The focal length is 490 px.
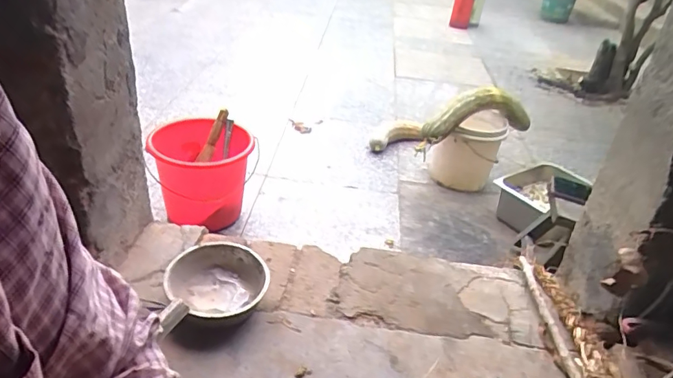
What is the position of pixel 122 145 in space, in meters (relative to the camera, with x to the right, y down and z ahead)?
(-0.452, -0.092, 1.045)

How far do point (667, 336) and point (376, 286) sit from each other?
584 millimetres

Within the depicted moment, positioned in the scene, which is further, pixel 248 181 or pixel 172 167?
pixel 248 181

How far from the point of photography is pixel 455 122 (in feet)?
6.234

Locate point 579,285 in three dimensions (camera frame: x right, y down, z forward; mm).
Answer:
(565, 225, 1148)

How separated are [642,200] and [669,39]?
33.1 centimetres

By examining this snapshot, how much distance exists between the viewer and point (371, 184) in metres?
1.985

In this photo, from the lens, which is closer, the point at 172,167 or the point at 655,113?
the point at 655,113

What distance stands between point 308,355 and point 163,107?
1743mm

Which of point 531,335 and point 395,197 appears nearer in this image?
point 531,335

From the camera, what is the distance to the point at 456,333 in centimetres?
106.7

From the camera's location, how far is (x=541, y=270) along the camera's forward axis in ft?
4.198

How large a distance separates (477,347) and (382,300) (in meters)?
0.226

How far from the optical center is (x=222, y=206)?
59.96 inches

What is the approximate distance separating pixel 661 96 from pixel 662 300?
1.299ft

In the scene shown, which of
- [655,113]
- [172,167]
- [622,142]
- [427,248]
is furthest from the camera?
[427,248]

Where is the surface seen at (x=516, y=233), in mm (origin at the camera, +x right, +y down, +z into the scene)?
(625, 154, 1719)

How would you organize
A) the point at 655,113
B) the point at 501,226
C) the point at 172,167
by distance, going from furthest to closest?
1. the point at 501,226
2. the point at 172,167
3. the point at 655,113

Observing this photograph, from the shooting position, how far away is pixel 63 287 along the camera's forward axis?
270 millimetres

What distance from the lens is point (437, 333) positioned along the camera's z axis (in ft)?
3.476

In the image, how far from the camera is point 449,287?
46.76 inches

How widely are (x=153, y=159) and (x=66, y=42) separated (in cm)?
66.0

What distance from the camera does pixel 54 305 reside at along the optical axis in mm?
263
